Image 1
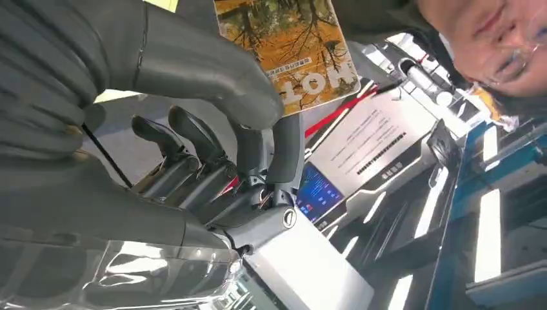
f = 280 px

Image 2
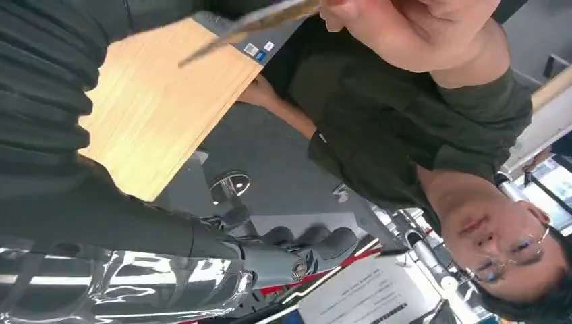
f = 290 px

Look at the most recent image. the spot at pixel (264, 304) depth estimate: 1.36 metres
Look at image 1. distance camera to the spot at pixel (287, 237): 3.60 metres
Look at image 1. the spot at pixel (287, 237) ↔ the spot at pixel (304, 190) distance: 4.53 metres
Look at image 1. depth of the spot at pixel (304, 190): 8.08 metres
